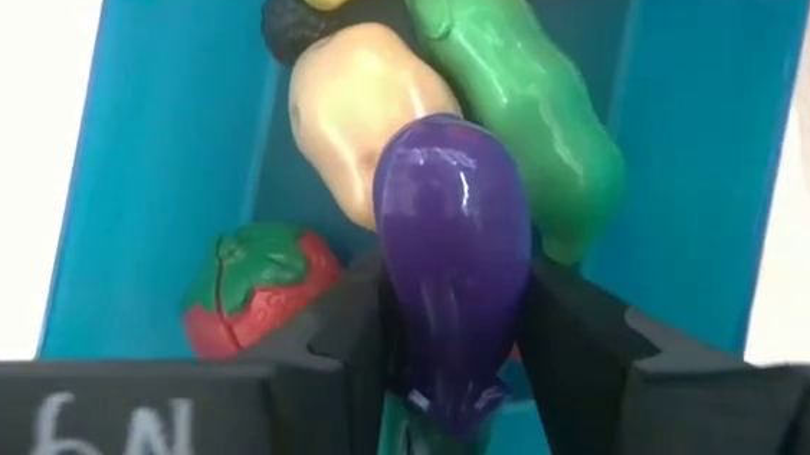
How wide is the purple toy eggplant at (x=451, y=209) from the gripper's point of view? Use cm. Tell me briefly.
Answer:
The estimated width of the purple toy eggplant at (x=451, y=209) is 2.5 cm.
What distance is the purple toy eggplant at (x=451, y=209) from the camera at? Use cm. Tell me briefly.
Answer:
The camera sees the purple toy eggplant at (x=451, y=209) at a depth of 7.8 cm.
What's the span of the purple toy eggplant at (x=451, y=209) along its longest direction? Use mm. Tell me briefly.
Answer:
End to end, the purple toy eggplant at (x=451, y=209) spans about 58 mm.
